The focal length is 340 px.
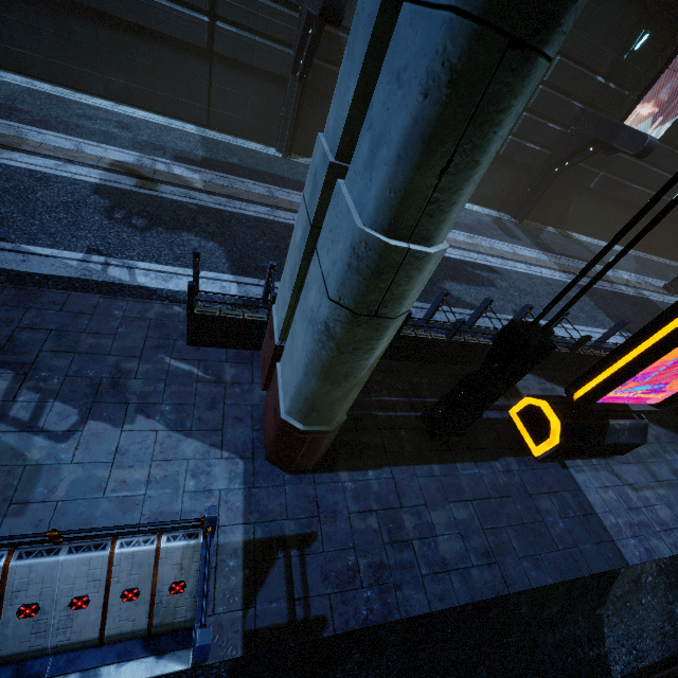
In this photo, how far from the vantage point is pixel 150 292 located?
6.17 m

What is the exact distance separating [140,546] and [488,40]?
4.38 metres

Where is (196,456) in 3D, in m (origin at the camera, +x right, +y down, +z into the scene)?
(-1.88, 1.55, 4.48)

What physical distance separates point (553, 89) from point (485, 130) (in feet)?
55.2

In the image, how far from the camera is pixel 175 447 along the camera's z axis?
4.46 m

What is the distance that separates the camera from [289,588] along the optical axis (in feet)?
12.5

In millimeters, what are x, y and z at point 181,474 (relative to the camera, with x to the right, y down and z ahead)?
(-1981, 1701, 4270)

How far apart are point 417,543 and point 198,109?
14.6 metres

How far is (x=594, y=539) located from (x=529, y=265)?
10643 millimetres

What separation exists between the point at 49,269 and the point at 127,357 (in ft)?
7.83

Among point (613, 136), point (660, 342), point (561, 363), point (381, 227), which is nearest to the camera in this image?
point (381, 227)

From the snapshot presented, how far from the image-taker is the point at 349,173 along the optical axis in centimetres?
267

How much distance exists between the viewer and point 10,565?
2.73 m

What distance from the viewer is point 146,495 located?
13.1 ft

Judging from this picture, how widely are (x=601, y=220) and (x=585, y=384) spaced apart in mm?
18966

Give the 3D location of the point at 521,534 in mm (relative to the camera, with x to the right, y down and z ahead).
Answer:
(2803, 2998, 5199)

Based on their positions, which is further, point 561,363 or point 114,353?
point 561,363

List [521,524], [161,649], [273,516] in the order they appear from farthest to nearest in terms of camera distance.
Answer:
1. [521,524]
2. [273,516]
3. [161,649]

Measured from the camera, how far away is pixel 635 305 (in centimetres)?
1412

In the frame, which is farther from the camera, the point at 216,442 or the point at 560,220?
the point at 560,220

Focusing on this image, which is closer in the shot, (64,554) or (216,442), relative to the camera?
(64,554)

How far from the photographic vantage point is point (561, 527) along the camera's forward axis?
18.1ft

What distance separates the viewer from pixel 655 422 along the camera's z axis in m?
8.54
